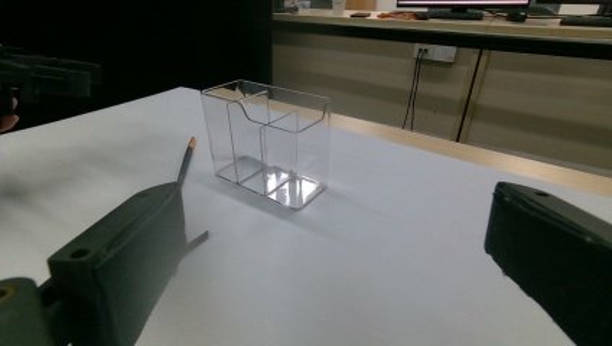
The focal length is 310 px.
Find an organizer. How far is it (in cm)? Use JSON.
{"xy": [266, 140], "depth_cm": 29.2}
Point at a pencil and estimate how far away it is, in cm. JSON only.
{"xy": [186, 162], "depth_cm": 39.4}
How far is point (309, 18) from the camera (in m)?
1.360
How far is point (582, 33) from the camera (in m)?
1.072
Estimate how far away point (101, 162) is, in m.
0.402
